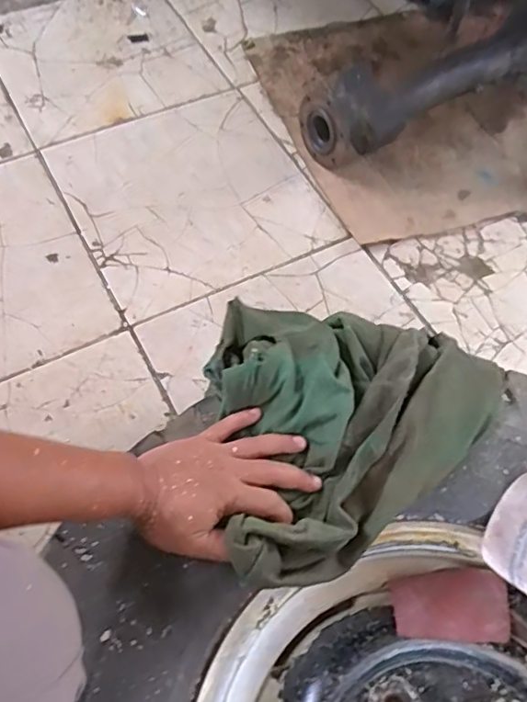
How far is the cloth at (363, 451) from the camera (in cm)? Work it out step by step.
Edge pixels: (211, 391), (504, 391)
Physical span ≈ 27.1 cm
Apparent span = 504 − 211 = 293 px
Focal length ≈ 540 px
Depth = focal length × physical span / apparent span = 540 × 27.1 / 293 = 49.9 cm
